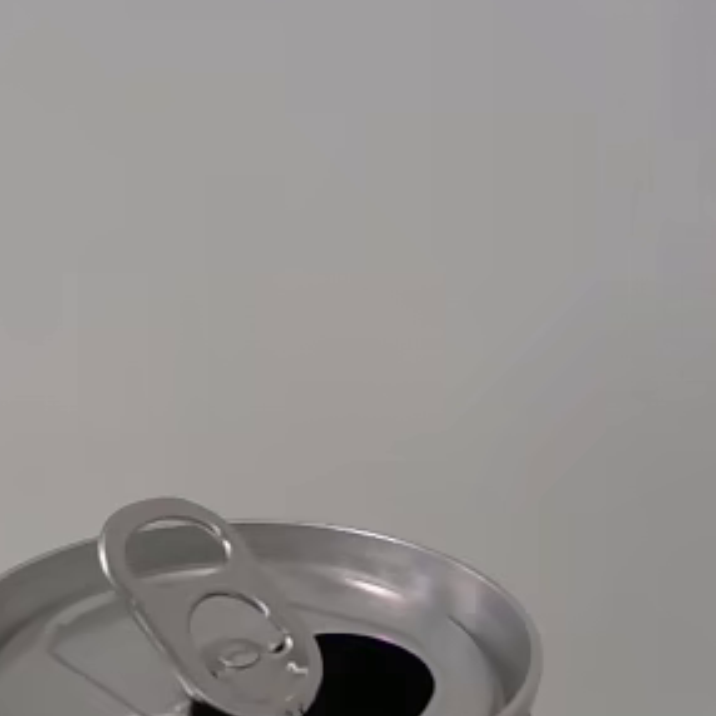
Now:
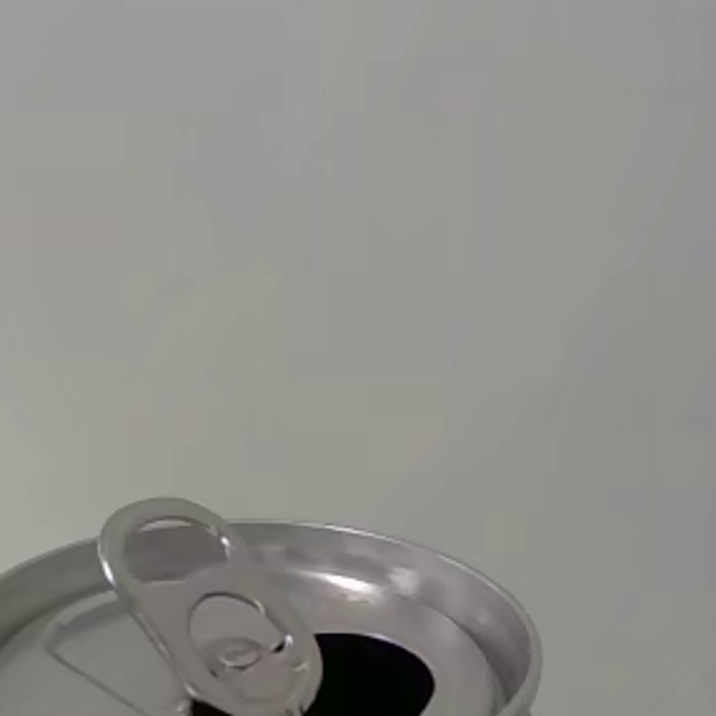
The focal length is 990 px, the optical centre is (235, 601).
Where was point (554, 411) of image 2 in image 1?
[527, 561]
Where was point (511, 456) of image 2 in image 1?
[505, 588]
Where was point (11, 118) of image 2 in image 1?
[196, 395]
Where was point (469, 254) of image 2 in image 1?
[478, 478]
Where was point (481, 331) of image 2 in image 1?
[486, 519]
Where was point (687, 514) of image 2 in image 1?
[600, 614]
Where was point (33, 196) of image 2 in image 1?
[206, 440]
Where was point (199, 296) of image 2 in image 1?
[315, 500]
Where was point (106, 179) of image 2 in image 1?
[259, 432]
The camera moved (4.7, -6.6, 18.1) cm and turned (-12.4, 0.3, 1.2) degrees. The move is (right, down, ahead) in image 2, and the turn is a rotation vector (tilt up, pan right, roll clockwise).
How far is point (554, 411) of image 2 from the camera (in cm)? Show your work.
Same point in image 1: (527, 561)
Lens distortion: small
Without the rotation = (527, 561) rotated by (12.4, -0.3, -1.2) degrees = (528, 335)
Parallax in y = 335 - 411 = -76 px
Pixels from centre = 335 - 601 = -266 px
Depth = (focal length * move down - pixels from centre * move ahead) / parallax = (990 * (-6.6) - (-266) * 18.1) / (-76) = (-6534 - (-4814.6)) / (-76) = -1719.4 / (-76) = 22.6 cm
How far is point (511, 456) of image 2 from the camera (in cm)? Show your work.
Same point in image 1: (505, 588)
Lens distortion: small
Without the rotation = (505, 588) rotated by (12.4, -0.3, -1.2) degrees = (504, 364)
Parallax in y = 364 - 456 = -92 px
Pixels from centre = 364 - 601 = -237 px
Depth = (focal length * move down - pixels from centre * move ahead) / parallax = (990 * (-6.6) - (-237) * 18.1) / (-92) = (-6534 - (-4289.7)) / (-92) = -2244.3 / (-92) = 24.4 cm
